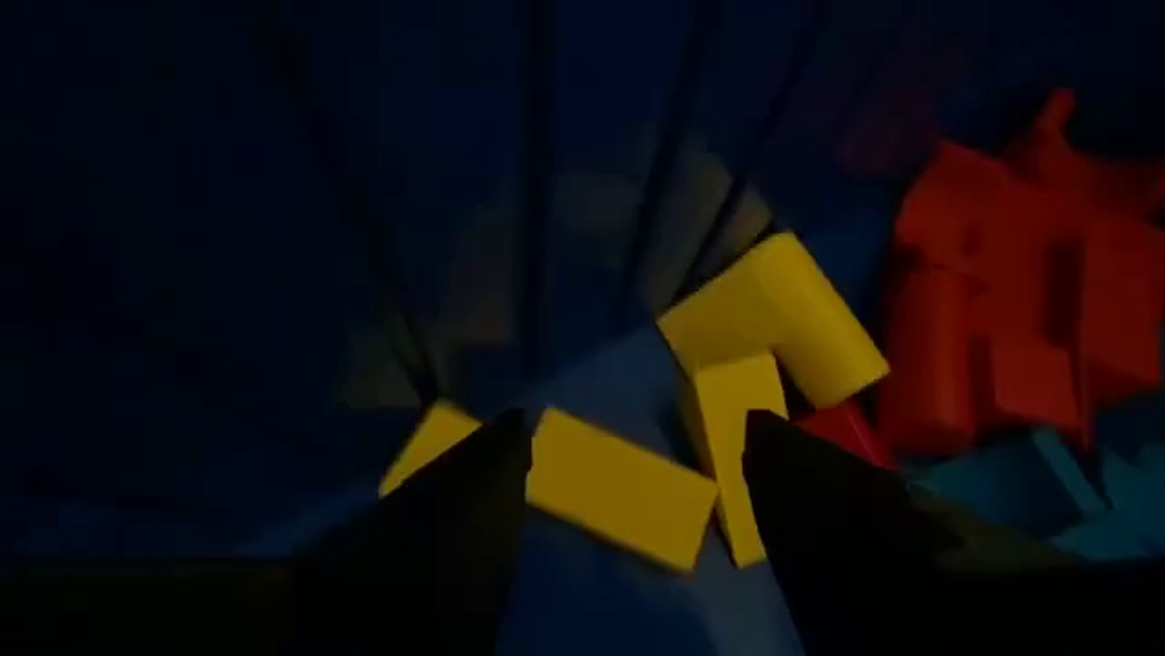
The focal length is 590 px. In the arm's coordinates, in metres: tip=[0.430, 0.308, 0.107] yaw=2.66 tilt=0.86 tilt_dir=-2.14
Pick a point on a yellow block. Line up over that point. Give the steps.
Yellow block: pixel (612, 489)
Spot straight below the gripper: (592, 521)
Gap right in the image ≈ 0.006 m
Gap up in the image ≈ 0.010 m
Image right, in the arm's axes = (cos(yaw), sin(yaw)) = (cos(2.66), sin(2.66)) = (-0.886, 0.463)
Image up, in the arm's axes = (-sin(yaw), cos(yaw)) = (-0.463, -0.886)
Move = gap right * image right + gap up * image up = 0.006 * (-0.886, 0.463) + 0.010 * (-0.463, -0.886) = (-0.010, -0.006) m
New position = tip + move = (0.430, 0.308) + (-0.010, -0.006) = (0.420, 0.302) m
Distance to move = sqrt((-0.010)^2 + (-0.006)^2) = 0.012 m
Lined up before the move (within 0.02 m)? 0.012 < 0.02, so yes
